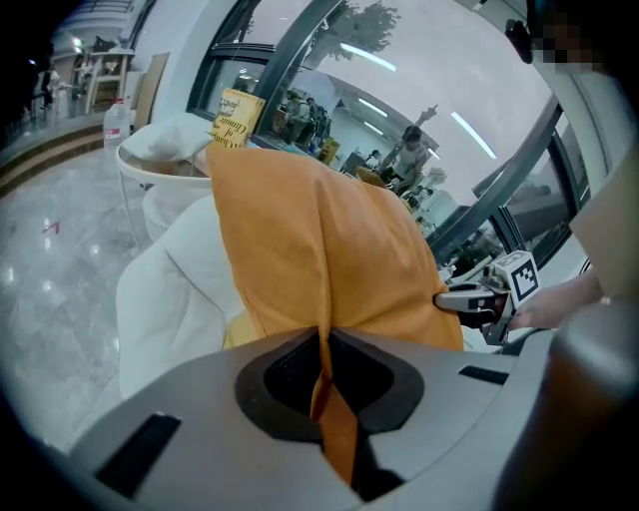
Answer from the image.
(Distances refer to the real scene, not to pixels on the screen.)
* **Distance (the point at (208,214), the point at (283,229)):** 353 millimetres
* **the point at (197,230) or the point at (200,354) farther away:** the point at (197,230)
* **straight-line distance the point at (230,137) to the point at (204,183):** 244 millimetres
